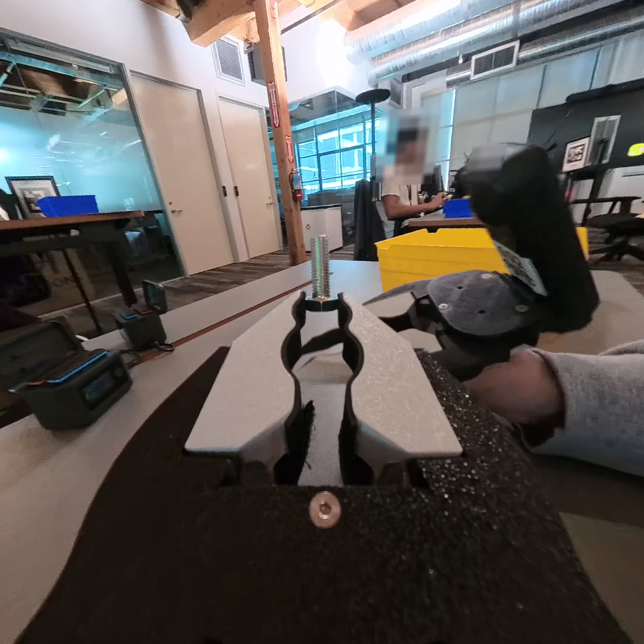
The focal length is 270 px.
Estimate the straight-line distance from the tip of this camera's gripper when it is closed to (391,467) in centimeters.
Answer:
10.5

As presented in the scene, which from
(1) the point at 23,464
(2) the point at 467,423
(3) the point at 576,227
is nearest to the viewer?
(2) the point at 467,423

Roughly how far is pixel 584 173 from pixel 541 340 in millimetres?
5071

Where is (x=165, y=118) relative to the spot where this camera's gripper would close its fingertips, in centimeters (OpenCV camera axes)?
(-199.6, -258.4, 329.4)

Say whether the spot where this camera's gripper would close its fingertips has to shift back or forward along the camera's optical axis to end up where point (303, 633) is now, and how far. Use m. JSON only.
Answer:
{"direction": "back", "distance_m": 0.115}

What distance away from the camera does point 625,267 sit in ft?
8.694

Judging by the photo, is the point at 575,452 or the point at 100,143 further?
the point at 100,143

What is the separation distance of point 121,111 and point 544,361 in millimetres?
4527

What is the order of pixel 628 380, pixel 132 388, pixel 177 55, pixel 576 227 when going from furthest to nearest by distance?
pixel 177 55
pixel 132 388
pixel 628 380
pixel 576 227

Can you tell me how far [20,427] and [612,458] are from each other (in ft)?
1.617

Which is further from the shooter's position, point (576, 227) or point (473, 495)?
point (576, 227)

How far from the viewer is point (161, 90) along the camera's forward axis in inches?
132.57

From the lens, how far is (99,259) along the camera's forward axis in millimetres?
3179

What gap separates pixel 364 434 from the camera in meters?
0.069

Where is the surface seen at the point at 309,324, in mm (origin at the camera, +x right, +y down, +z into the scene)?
(-21, 4, 444)

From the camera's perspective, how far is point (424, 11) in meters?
3.441

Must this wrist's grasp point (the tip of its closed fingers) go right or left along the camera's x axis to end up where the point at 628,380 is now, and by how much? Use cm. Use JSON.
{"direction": "right", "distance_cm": 18.4}

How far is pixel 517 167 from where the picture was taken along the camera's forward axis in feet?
0.381

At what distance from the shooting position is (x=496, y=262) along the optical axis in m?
0.376

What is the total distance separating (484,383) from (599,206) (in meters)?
5.775

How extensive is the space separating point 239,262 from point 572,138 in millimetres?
5525

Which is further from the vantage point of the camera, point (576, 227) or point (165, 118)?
point (165, 118)

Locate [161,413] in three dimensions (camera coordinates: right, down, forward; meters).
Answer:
(-0.042, 0.024, 0.071)

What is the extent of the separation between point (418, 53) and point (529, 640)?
6.099 m

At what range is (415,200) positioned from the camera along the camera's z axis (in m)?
2.156

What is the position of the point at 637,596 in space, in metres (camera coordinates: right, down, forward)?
(0.147, 0.128, 0.126)

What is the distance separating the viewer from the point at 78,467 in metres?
0.220
